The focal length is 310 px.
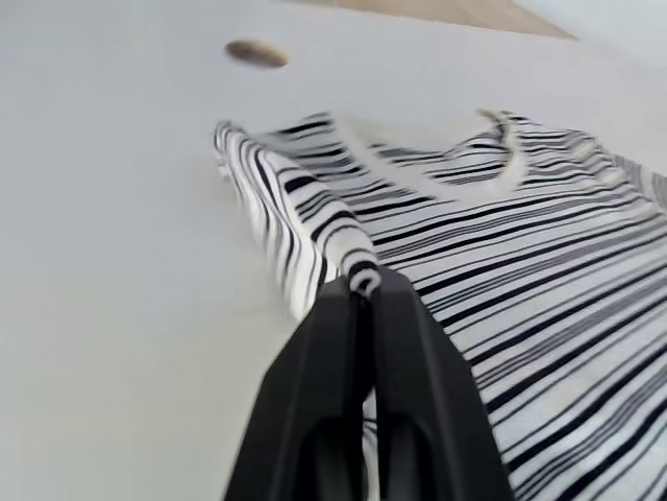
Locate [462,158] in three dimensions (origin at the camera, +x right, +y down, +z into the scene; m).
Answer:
(0.091, -0.084, 0.244)

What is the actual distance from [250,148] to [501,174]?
0.625 feet

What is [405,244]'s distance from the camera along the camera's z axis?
0.179m

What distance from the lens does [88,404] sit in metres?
0.112

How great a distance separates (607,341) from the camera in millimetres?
177

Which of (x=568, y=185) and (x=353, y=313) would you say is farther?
(x=568, y=185)

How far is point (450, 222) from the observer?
19.7 cm

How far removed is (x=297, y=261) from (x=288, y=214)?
0.064 ft

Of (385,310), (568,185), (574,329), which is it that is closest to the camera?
(385,310)

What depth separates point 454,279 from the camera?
17.4cm

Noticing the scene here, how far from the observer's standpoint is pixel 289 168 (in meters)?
0.136

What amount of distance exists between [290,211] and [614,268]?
0.223m

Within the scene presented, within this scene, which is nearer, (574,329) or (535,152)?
(574,329)

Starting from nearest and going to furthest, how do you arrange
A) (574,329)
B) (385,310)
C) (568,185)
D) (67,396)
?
(385,310) → (67,396) → (574,329) → (568,185)

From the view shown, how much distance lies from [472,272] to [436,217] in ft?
0.135

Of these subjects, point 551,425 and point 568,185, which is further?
point 568,185

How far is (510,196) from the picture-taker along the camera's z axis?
22.8cm

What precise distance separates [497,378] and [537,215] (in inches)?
5.09

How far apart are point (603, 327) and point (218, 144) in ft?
0.825

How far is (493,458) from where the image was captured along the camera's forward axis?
0.160 ft

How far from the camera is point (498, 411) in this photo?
138mm

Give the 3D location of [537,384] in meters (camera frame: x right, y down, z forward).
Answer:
(0.092, 0.056, 0.151)

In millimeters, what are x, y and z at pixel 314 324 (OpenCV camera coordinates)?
(-7, 12, 69)
